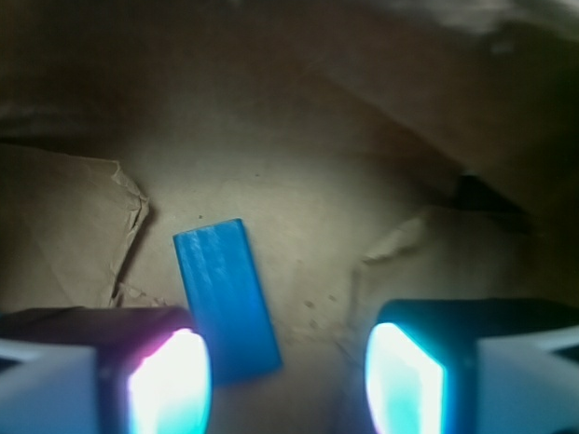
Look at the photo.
Is there a blue block in view? Write 1 for yes and 0 for no. 1
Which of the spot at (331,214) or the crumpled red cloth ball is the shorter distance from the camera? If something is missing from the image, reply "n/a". n/a
